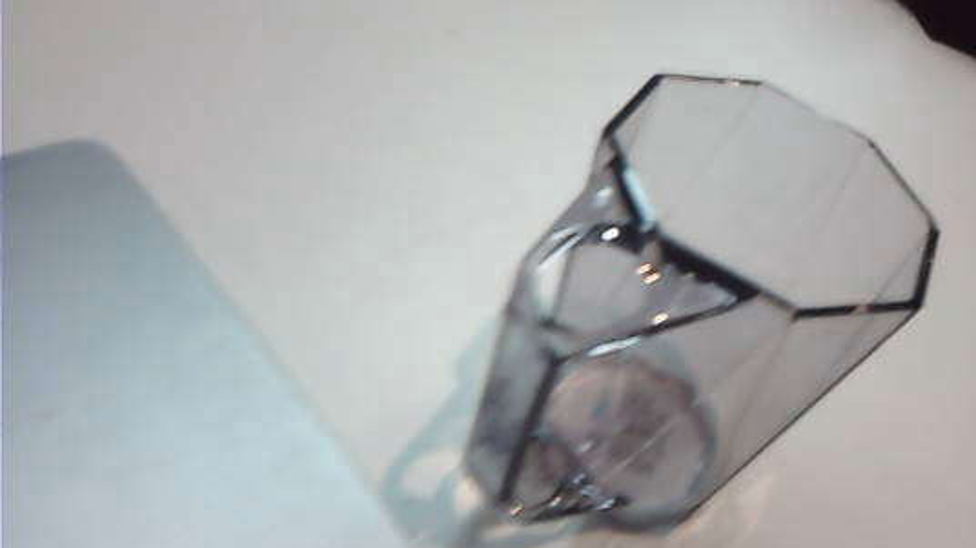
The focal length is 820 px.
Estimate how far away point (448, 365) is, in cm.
25.1
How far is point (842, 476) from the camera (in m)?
0.270
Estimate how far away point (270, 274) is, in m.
0.254
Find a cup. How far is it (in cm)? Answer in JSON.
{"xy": [729, 297], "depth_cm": 15.9}
